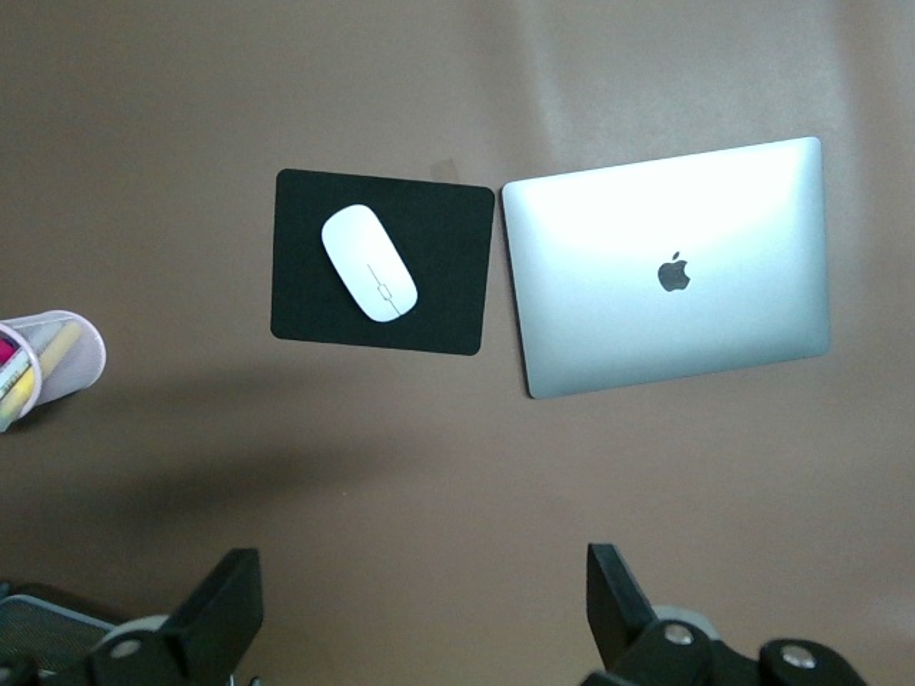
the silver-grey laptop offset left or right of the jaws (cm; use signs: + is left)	-21.5
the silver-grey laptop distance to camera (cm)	53.0
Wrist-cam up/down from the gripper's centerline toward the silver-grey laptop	up
